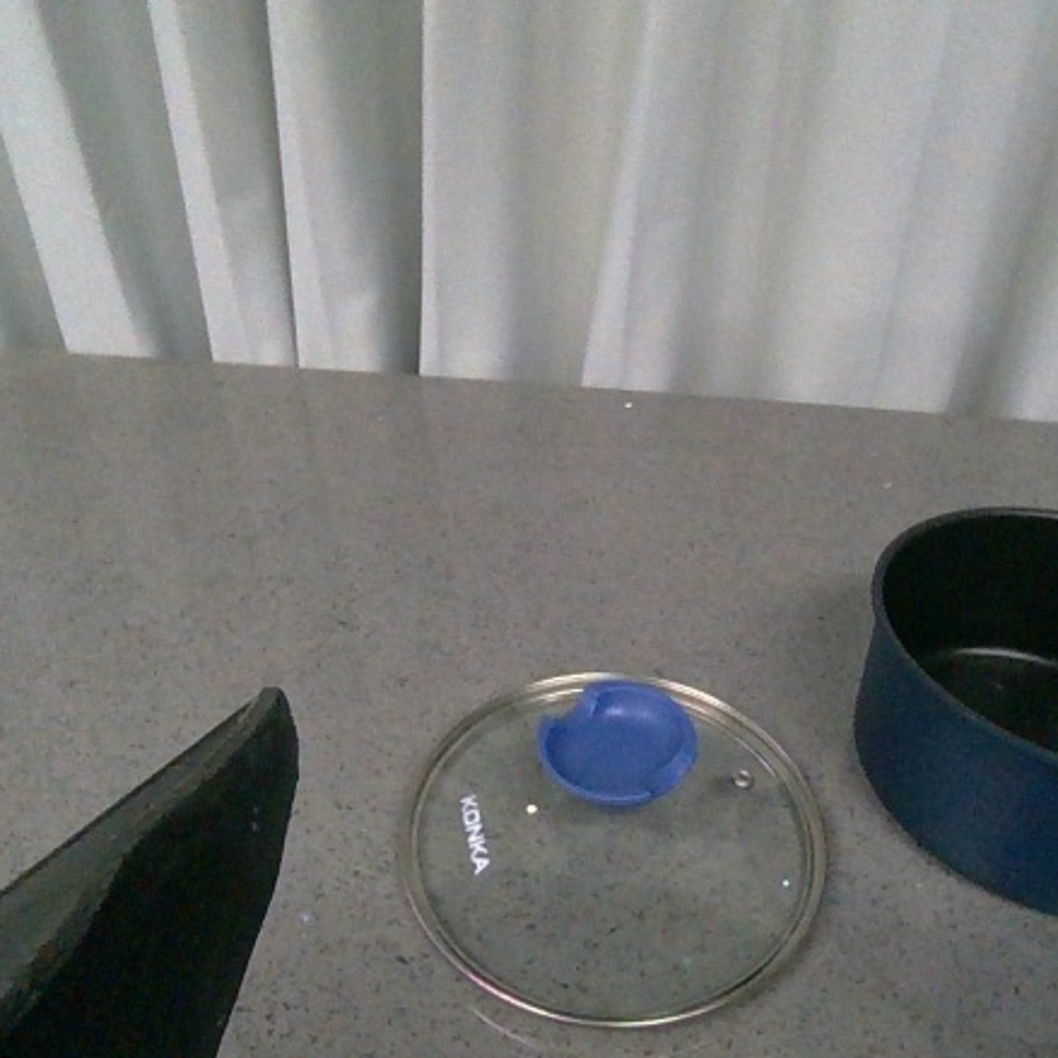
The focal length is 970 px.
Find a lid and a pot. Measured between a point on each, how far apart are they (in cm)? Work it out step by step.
Lid: pixel (615, 861), depth ~ 37.5 cm
Pot: pixel (1015, 615), depth ~ 46.9 cm
Difference in the image plane ~ 21.7 cm
Depth difference = 46.9 - 37.5 = 9.4 cm
Total distance = sqrt(difference in the image plane**2 + depth difference**2) = sqrt(21.7**2 + 9.4**2) = 23.6 cm
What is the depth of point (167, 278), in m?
0.76
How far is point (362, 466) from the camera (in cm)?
64.9
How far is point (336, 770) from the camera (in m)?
0.41
